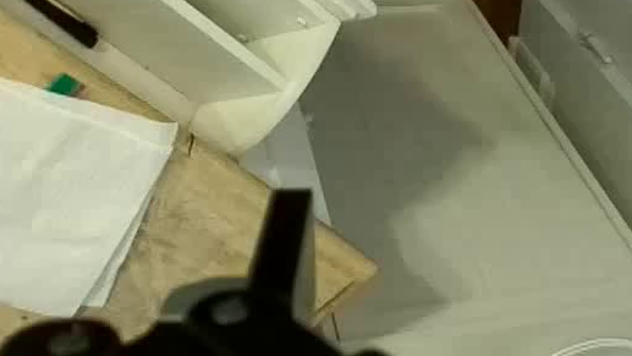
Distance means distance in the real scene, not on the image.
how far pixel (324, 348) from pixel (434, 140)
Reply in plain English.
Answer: Just about 116.3 cm.
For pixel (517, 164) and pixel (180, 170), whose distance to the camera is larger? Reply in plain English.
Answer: Probably pixel (517, 164).
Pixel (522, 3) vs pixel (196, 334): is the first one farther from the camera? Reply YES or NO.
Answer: YES
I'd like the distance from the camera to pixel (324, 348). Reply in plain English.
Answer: I'd estimate 10.8 cm.
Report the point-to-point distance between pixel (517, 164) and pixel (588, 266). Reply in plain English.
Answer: Around 21.1 cm, point to point.
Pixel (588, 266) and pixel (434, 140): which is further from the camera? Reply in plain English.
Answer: Probably pixel (434, 140).
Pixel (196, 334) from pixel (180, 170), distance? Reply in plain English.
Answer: Around 52.0 cm.
